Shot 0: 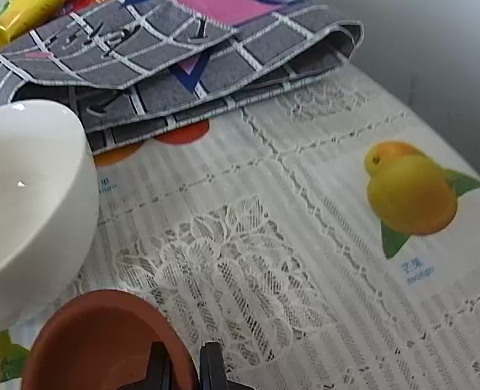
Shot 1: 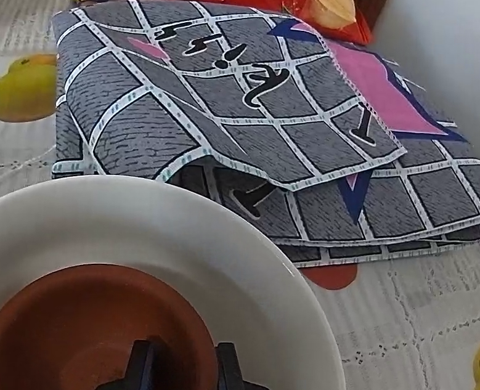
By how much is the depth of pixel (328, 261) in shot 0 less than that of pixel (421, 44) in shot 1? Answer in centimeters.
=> 25.1
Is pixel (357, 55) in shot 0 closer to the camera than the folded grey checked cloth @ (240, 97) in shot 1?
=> No
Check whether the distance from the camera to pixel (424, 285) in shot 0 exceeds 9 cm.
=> Yes
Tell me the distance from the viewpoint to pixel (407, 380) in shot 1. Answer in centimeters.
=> 15.8
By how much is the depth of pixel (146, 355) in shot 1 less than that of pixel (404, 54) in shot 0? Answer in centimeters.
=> 28.2
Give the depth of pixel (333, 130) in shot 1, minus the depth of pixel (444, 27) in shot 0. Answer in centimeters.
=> -9.8
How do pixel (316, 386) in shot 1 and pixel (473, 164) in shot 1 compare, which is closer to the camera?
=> pixel (316, 386) in shot 1
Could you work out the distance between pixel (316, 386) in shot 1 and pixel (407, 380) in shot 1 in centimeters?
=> 9.9
